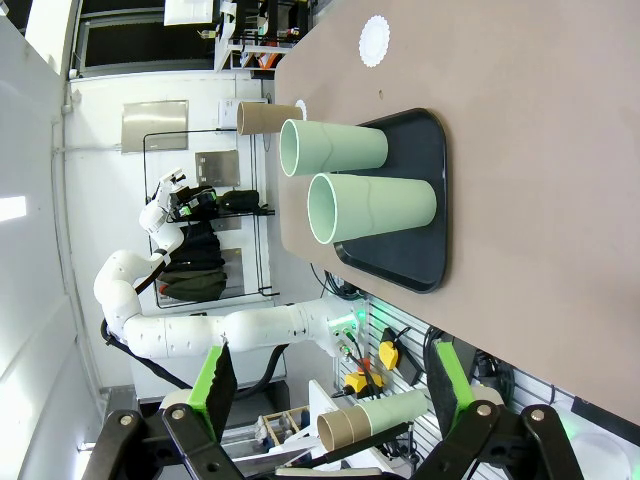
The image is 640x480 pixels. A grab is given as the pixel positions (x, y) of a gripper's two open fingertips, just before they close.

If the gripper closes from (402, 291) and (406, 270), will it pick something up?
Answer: Yes

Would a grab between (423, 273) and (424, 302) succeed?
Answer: Yes

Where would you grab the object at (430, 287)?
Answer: [[415, 298], [417, 271]]

